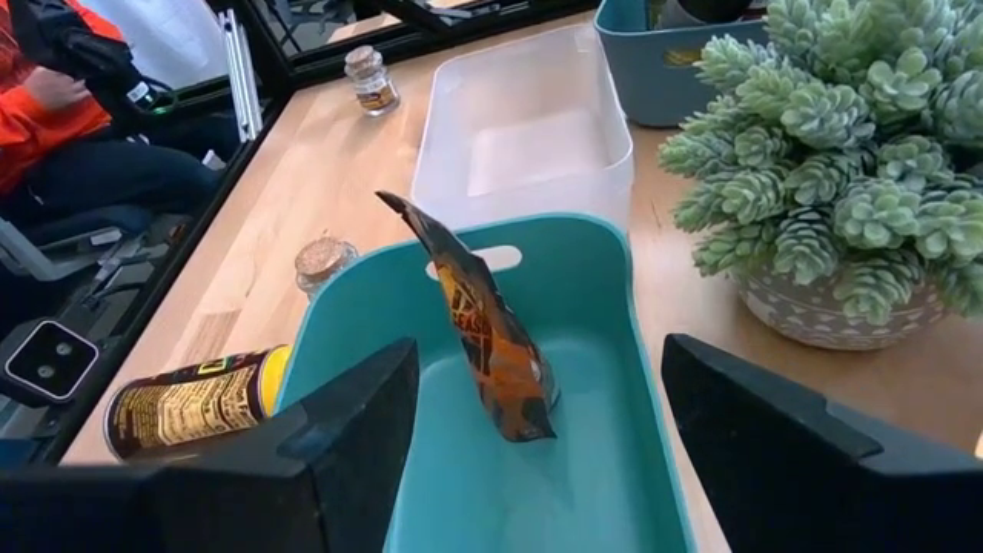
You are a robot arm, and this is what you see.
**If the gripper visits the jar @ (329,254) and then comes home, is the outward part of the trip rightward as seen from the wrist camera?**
no

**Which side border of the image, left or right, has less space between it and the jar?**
left

